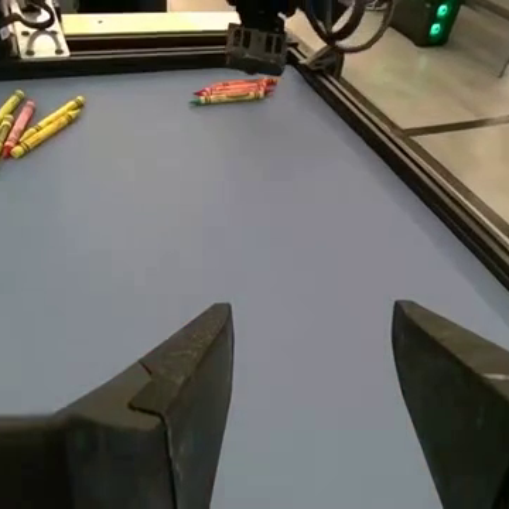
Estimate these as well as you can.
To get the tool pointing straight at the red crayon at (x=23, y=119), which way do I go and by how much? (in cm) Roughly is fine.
25 to the left, then 2 up
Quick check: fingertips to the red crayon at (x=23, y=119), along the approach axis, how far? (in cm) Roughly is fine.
36
